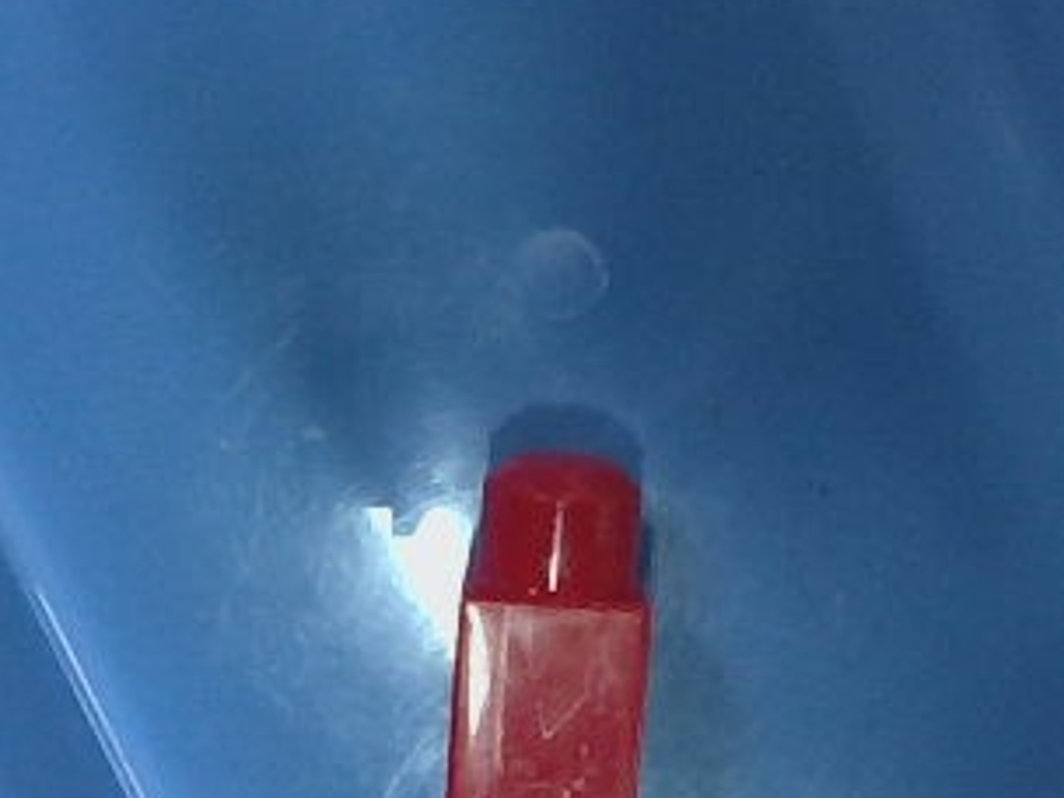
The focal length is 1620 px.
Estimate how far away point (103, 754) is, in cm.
28.9
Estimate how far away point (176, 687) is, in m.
0.289
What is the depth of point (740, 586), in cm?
28.5
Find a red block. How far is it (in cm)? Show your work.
Position in the image: (551, 659)
Edge pixels: (459, 631), (647, 646)
Size in pixels = √((647 - 459)² + (646 - 631)²) = 189 px
Actual size ≈ 3.0 cm
Distance = focal length · actual size / size in pixels = 1620 · 3.0 / 189 = 25.7 cm
